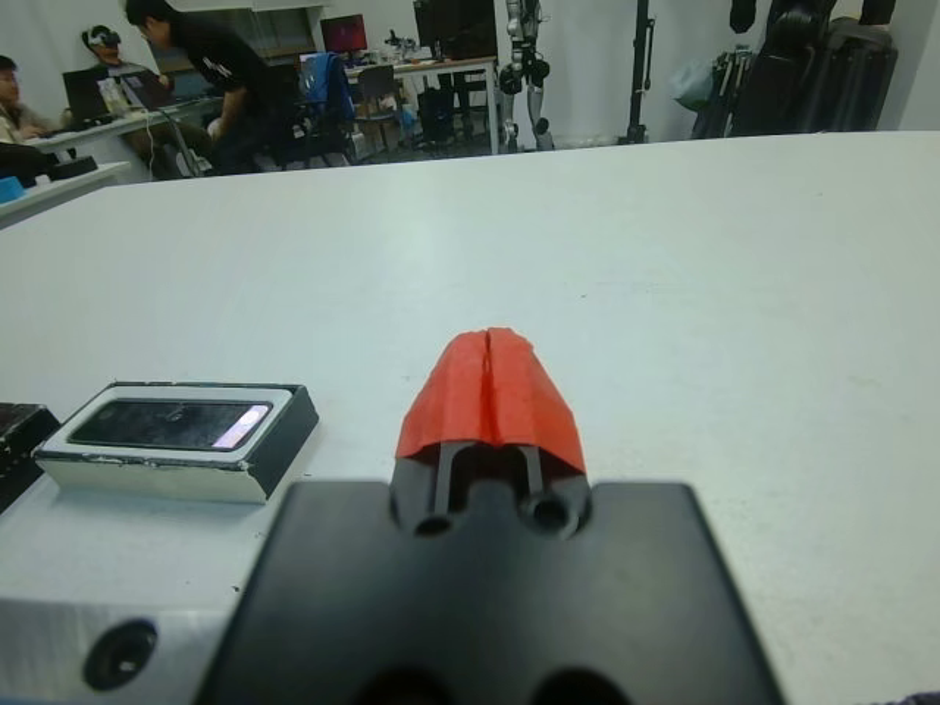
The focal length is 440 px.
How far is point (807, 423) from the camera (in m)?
0.18
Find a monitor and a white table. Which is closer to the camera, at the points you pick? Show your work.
Monitor: at (347, 33), depth ~ 323.7 cm
White table: at (765, 248), depth ~ 32.5 cm
Comparison: 32.5 < 323.7
Closer: white table
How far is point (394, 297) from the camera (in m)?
0.31
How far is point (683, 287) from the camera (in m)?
0.29
